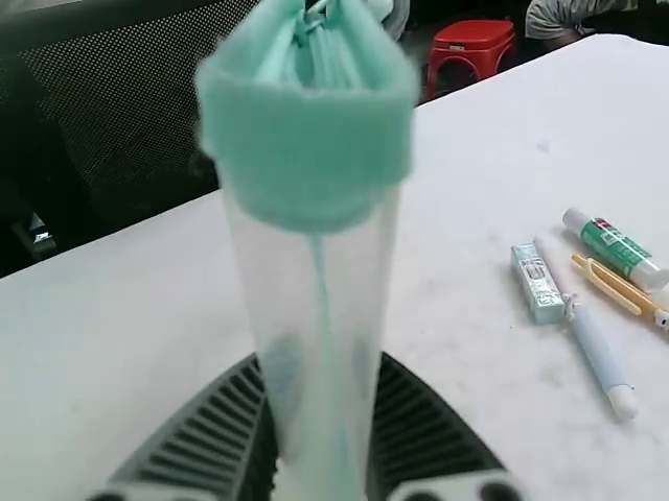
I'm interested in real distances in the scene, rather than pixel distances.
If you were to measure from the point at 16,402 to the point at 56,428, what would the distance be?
45 millimetres

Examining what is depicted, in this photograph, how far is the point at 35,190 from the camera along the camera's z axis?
0.574 metres

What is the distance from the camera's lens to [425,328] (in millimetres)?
294

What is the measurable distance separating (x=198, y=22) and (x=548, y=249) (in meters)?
0.450

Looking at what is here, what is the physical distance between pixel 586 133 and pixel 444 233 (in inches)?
7.41

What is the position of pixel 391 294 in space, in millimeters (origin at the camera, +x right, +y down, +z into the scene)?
(38, 29, 321)

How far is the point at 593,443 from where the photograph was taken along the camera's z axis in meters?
0.223

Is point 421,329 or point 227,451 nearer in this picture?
point 227,451

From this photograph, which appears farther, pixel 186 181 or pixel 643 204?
pixel 186 181

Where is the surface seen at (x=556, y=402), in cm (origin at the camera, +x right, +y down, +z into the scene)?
(11.3, 7.6, 24.1)

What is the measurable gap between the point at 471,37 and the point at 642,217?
1.451 m

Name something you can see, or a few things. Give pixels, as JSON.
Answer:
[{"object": "clear pouch", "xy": [308, 271]}]

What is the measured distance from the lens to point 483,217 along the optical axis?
36.7 cm

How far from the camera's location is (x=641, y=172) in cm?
37.2

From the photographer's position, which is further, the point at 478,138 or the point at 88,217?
the point at 88,217

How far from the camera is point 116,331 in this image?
34.1 cm

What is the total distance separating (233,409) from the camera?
3.95 inches

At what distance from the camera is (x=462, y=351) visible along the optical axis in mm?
276
